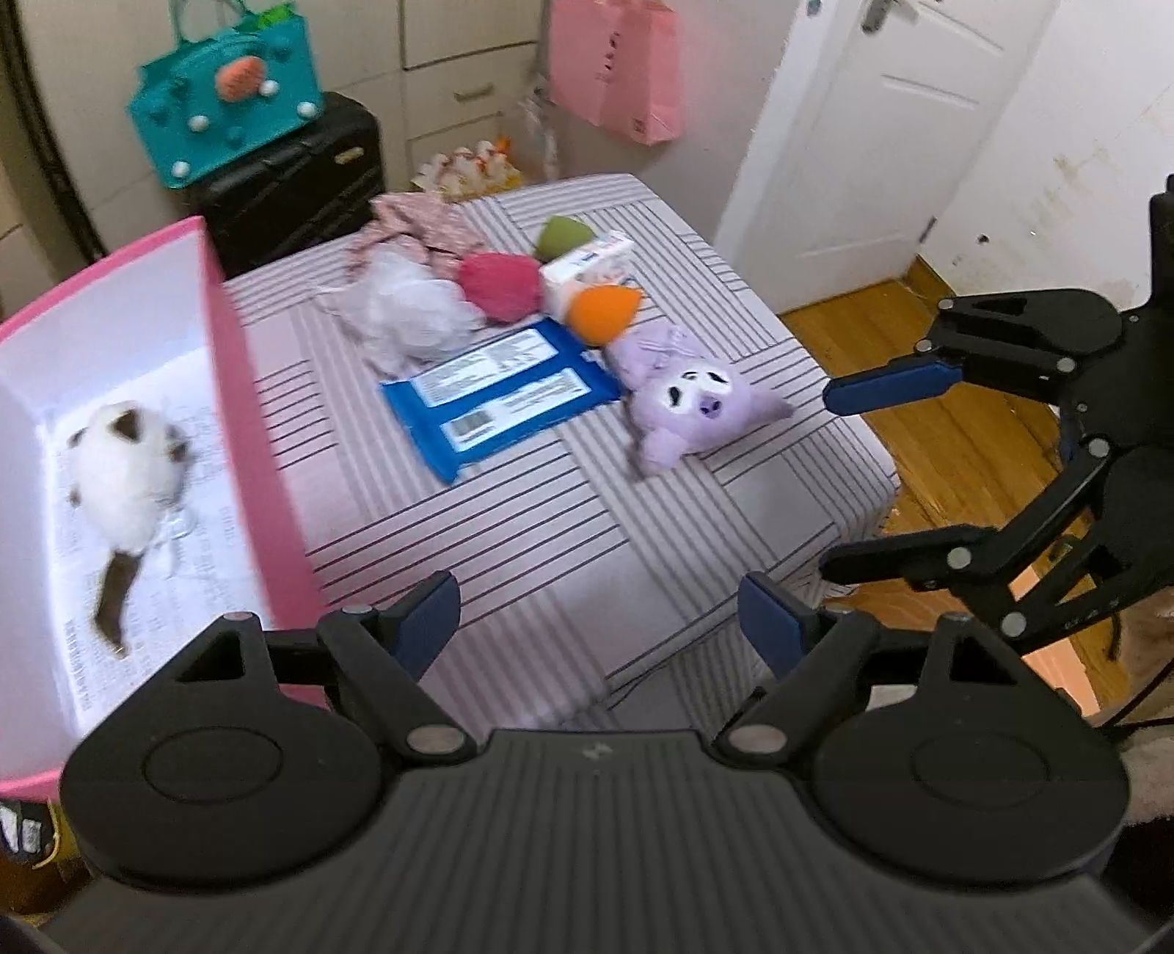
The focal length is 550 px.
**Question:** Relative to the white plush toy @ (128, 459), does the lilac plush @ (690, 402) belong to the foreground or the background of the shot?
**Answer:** the background

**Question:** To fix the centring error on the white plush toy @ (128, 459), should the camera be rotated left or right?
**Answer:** left

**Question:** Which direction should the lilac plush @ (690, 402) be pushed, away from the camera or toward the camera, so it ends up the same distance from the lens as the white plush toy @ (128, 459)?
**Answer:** toward the camera

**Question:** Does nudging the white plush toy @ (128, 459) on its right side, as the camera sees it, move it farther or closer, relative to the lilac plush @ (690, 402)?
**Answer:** farther

